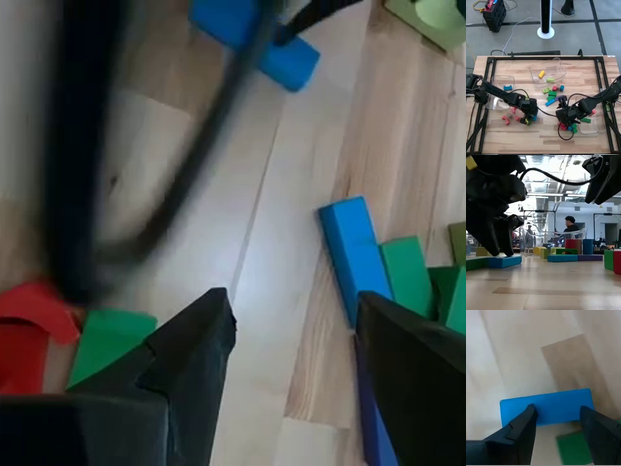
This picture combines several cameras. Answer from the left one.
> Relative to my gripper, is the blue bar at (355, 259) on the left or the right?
Going by the photo, right.
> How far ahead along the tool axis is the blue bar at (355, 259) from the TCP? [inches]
About 5 in.
